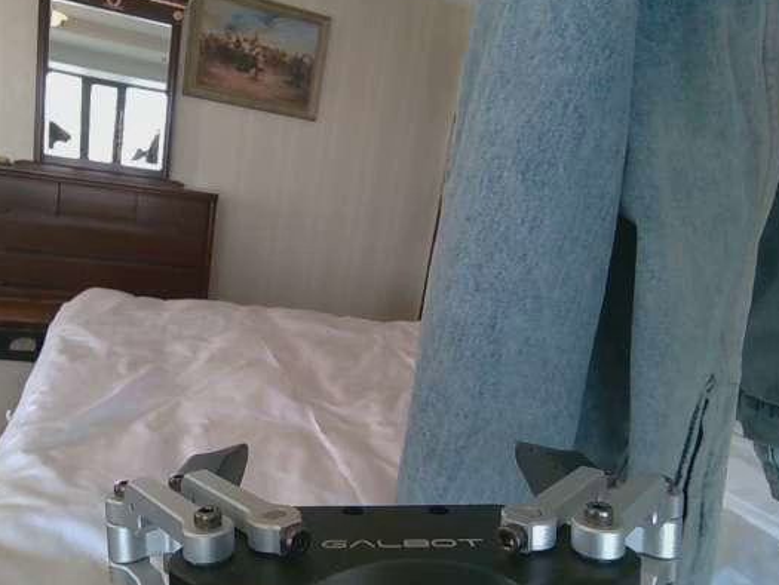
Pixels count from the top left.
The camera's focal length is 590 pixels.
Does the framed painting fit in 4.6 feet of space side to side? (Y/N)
Y
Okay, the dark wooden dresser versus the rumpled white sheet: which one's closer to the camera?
rumpled white sheet
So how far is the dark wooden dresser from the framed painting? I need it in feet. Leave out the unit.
4.8
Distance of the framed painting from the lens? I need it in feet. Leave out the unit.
11.0
